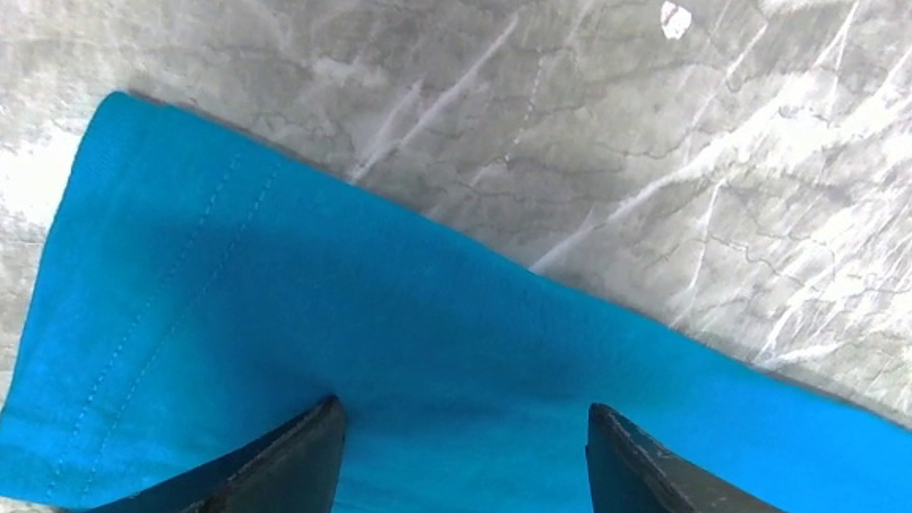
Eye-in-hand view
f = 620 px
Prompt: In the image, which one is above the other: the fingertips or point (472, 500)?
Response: The fingertips

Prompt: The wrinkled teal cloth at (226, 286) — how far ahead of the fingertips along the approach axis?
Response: 0.009 metres

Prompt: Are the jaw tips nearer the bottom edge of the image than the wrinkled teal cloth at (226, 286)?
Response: Yes

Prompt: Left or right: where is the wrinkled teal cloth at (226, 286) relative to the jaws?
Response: Left

